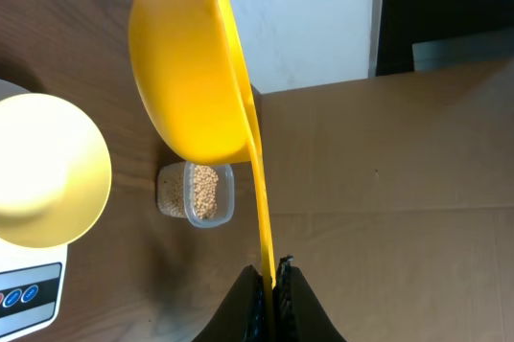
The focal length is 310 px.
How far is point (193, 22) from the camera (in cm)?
7.5
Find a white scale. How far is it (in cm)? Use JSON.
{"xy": [14, 274], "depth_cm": 26.5}
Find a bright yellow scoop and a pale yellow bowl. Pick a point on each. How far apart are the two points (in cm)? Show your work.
Bright yellow scoop: at (187, 57), depth ~ 7.7 cm
Pale yellow bowl: at (37, 173), depth ~ 27.2 cm
Gap in the image plane ~ 18.9 cm
Depth gap = 27.2 - 7.7 = 19.5 cm
Total distance = sqrt(gap in the image plane**2 + depth gap**2) = sqrt(18.9**2 + 19.5**2) = 27.2 cm
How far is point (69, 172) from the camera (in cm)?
29.0
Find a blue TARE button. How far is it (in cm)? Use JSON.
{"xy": [32, 291], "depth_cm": 28.1}
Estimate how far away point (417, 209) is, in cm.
84.4
